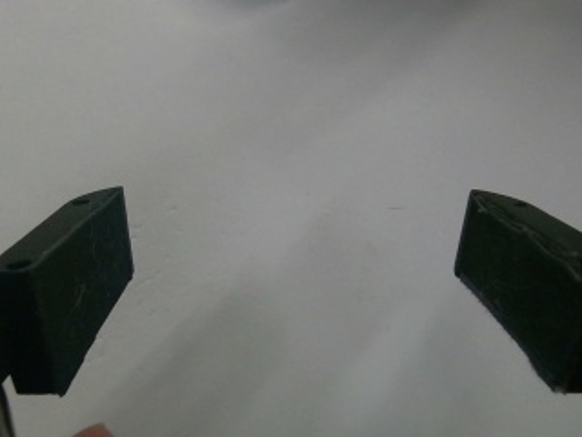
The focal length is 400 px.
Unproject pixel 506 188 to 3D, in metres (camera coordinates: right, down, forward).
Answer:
(0.099, -0.014, 0.186)

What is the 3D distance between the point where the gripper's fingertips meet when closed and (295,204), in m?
0.060

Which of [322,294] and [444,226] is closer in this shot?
[322,294]

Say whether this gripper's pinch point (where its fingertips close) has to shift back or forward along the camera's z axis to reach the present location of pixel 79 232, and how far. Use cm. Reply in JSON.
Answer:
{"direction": "back", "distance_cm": 3.1}

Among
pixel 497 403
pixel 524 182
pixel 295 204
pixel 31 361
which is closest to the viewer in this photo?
pixel 31 361

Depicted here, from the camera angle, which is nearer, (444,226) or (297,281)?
(297,281)

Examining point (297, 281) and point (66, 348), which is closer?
point (66, 348)

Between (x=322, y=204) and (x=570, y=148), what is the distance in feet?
0.438

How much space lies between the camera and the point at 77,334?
0.250 feet

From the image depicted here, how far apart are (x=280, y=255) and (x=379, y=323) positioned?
44 millimetres

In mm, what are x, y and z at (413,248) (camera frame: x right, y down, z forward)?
(50, 12, 164)

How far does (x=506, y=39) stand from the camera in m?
0.243

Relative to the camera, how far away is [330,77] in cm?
21.0

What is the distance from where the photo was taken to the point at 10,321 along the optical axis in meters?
0.065

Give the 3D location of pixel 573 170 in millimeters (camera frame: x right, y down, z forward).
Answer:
(136, -23, 196)

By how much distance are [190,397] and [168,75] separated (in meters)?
0.152

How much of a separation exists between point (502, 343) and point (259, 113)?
0.141 meters

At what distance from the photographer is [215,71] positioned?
0.666 ft

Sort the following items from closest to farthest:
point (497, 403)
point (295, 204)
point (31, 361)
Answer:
point (31, 361) → point (497, 403) → point (295, 204)

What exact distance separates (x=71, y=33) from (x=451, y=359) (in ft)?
0.786

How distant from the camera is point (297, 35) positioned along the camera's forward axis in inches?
8.81

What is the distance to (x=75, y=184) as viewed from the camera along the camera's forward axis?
0.526 ft

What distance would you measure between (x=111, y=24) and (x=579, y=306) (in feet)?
0.789

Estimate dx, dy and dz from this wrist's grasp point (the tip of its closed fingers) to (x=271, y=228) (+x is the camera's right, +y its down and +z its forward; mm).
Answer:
(-7, 9, 54)

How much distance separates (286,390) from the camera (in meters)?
0.132

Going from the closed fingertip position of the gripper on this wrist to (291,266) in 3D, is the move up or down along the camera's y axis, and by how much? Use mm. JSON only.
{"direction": "down", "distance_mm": 23}

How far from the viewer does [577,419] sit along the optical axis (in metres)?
0.139
